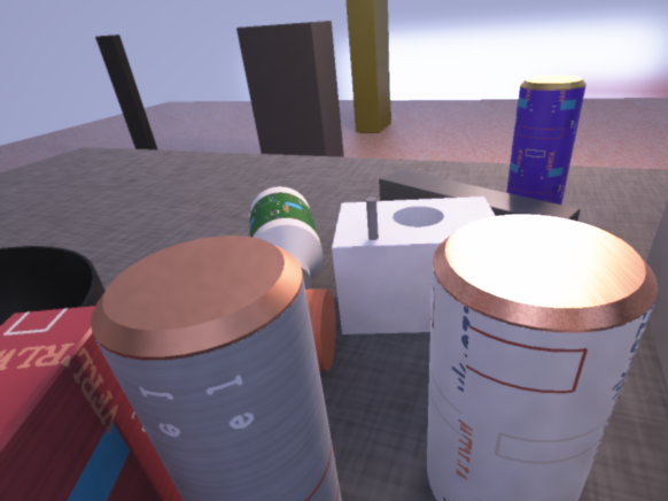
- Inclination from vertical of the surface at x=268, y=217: 71°
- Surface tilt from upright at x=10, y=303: 19°
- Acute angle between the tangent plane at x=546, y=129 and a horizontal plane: 90°
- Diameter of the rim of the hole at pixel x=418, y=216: 3.6 centimeters
